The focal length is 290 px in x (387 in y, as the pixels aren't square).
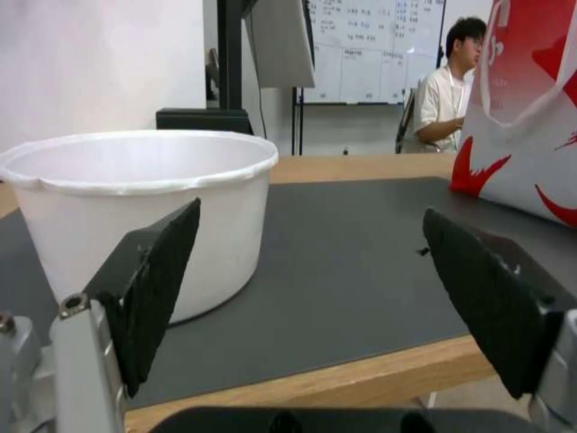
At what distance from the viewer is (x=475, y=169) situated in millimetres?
531

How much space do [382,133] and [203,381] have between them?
138.55 inches

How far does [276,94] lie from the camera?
2969 millimetres

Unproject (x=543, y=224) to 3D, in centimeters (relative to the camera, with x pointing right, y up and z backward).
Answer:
(40.7, -0.7, -46.3)

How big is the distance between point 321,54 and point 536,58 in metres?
2.661

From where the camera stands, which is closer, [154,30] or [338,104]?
[154,30]

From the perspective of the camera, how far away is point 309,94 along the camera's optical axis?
2.867m

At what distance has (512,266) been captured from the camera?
0.269ft

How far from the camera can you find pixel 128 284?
81 mm

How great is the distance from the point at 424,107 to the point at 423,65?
139.7 cm

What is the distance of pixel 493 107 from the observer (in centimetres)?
46.8

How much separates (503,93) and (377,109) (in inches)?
120.10

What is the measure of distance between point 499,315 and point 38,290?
1.118 ft

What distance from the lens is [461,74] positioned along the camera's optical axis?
214.8 centimetres

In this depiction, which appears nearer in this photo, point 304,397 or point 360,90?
point 304,397

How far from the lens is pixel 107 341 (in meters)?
0.075

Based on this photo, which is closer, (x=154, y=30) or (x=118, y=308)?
(x=118, y=308)

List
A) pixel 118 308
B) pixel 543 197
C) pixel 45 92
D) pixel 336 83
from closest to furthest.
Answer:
pixel 118 308 < pixel 543 197 < pixel 45 92 < pixel 336 83

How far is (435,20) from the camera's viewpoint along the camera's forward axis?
302.6cm

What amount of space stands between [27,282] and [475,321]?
35.4 cm

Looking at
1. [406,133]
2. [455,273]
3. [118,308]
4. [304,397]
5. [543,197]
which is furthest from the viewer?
[406,133]

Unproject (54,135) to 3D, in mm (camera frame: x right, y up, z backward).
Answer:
(-557, 149, -689)

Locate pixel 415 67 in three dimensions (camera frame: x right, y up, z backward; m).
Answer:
(1.386, 1.228, -3.166)
